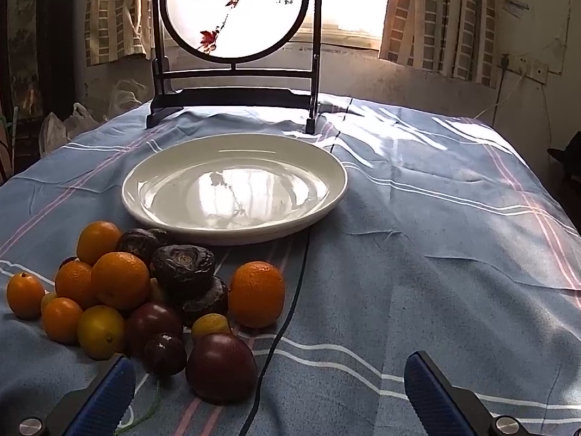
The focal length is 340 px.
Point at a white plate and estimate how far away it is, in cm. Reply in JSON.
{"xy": [222, 189], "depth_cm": 38.9}
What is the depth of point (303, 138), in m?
0.567
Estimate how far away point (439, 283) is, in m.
0.257
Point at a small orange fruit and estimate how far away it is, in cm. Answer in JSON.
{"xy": [256, 297], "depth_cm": 21.7}
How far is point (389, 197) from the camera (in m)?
0.393
